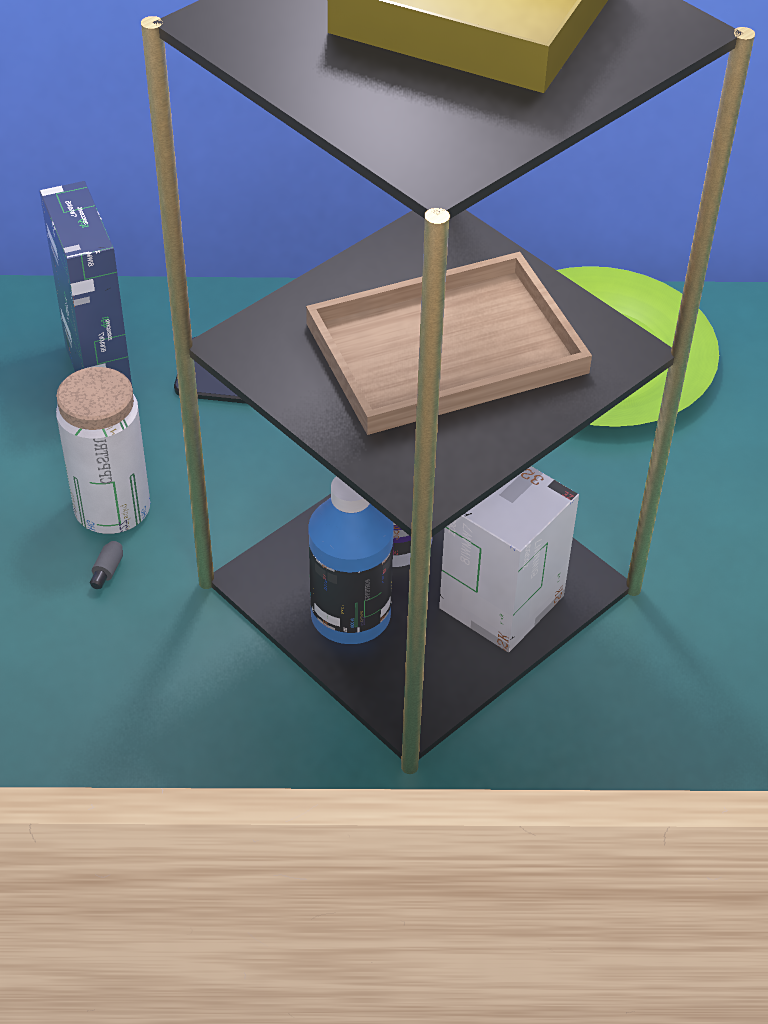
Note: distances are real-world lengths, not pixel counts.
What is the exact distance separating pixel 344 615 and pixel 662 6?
0.530 m

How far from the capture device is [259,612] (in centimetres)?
138.7

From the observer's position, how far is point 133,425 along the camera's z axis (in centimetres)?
137.2

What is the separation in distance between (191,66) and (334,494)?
27.39 inches

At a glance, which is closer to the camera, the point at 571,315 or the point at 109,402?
the point at 571,315

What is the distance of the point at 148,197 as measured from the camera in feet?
6.241

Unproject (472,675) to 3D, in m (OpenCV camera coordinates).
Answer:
(0.070, 0.129, 1.349)

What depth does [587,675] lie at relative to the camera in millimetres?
1360

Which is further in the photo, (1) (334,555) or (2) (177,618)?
(2) (177,618)

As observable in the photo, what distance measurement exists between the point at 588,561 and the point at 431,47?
0.556 m

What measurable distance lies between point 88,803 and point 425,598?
37.2 centimetres

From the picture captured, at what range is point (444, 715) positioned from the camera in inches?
52.09

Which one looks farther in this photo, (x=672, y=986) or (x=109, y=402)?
(x=109, y=402)

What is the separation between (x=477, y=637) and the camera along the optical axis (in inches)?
54.08

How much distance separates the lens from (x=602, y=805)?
82.1cm

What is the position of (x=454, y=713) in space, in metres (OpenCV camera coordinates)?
(0.055, 0.156, 1.324)

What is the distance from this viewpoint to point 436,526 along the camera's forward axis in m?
1.105

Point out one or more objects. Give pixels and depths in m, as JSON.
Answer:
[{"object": "box", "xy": [509, 558], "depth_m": 1.284}, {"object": "jar", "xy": [103, 449], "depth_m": 1.366}]
